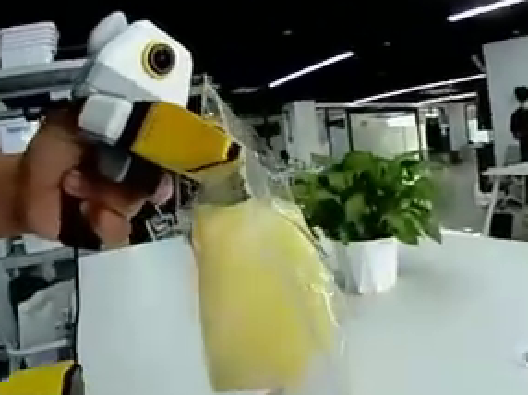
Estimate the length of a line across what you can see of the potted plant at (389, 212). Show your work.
Actual span: about 25.2 cm
Edge pixels: (328, 237), (434, 194)
Span in the image = sqrt((434 - 328)^2 + (237 - 194)^2) = 114 px
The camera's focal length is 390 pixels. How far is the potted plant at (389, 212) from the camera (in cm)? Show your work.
Depth = focal length * actual span / span in the image = 390 * 25.2 / 114 = 86.2 cm
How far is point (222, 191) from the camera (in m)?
0.144
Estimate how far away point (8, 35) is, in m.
1.838
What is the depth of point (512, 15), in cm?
431.5
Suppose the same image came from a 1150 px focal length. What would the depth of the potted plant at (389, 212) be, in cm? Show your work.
Depth = focal length * actual span / span in the image = 1150 * 25.2 / 114 = 254.2 cm
